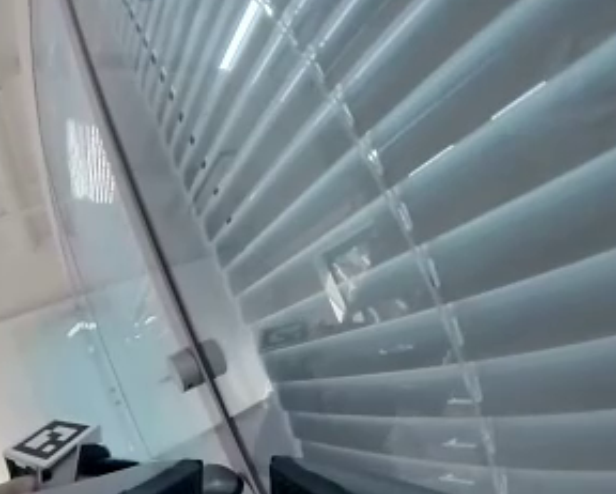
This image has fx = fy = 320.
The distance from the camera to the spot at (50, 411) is 278 cm.
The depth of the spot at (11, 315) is 302 cm.
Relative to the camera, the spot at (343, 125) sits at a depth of 14 cm.
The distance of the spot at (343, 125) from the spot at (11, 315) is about 484 cm.
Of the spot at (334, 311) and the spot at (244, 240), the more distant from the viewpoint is the spot at (244, 240).
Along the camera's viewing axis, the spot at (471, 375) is 12 cm out.
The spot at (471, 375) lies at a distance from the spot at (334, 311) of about 7 cm.
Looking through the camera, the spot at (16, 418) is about 251 cm away.
